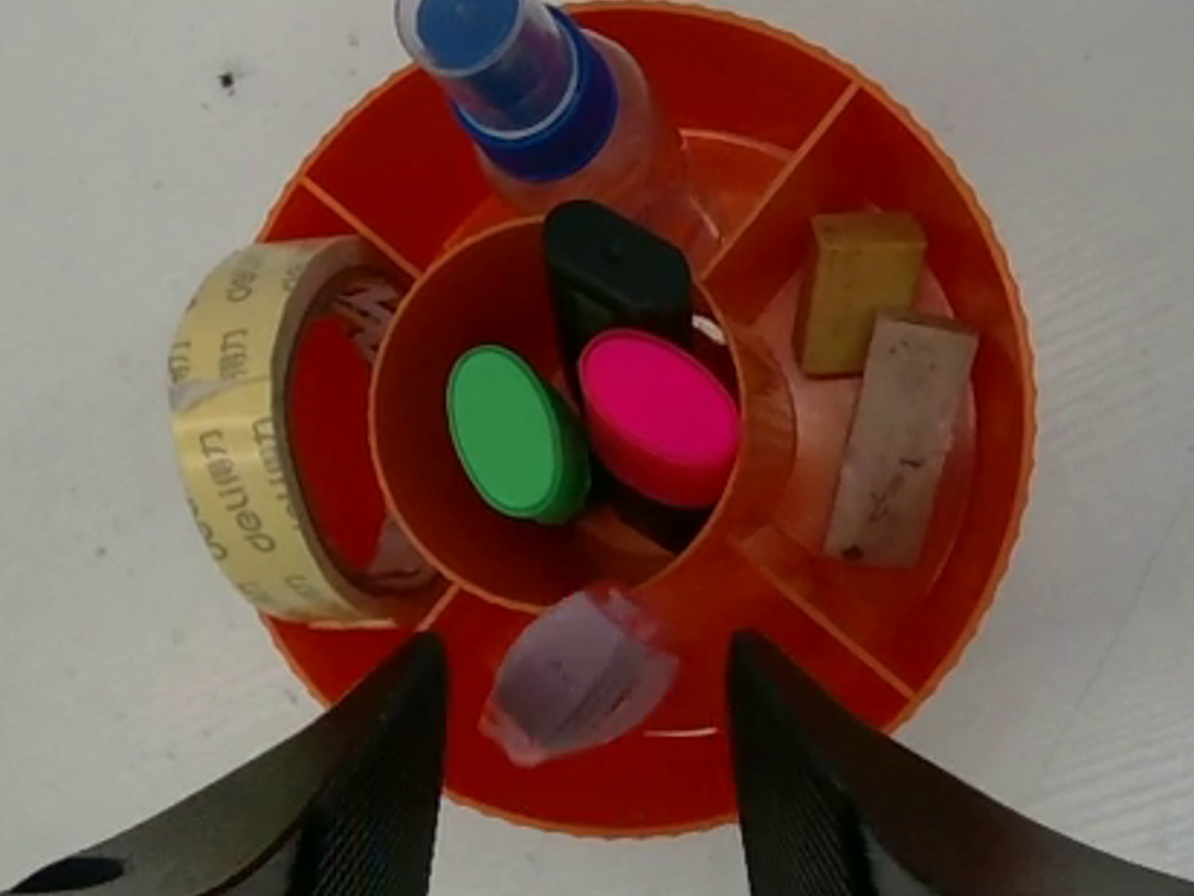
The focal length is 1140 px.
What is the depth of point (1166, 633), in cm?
26.7
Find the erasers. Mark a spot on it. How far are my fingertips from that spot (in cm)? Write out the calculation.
Where the fingertips would meet: pixel (586, 636), depth ~ 14.9 cm
Erasers: pixel (899, 439), depth ~ 23.2 cm
Forward = object depth - fingertip depth = 23.2 - 14.9 = 8.3 cm
Right of the fingertips ~ 6.3 cm
Down from the fingertips ~ -3.0 cm
Straight-line distance = sqrt(forward**2 + right**2 + down**2) = sqrt(8.3**2 + 6.3**2 + (-3.0)**2) = 10.8 cm
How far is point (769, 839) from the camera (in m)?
0.119
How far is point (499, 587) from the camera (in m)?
0.184
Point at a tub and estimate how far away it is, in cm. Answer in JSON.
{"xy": [952, 627], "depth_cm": 19.8}
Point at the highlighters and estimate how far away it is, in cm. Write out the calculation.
Location: (662, 413)
Edges: (583, 395), (737, 446)
Span in the image = sqrt((737 - 583)**2 + (446 - 395)**2) = 162 px
Actual span ~ 2.4 cm
Distance = focal length * actual span / span in the image = 1140 * 2.4 / 162 = 16.9 cm
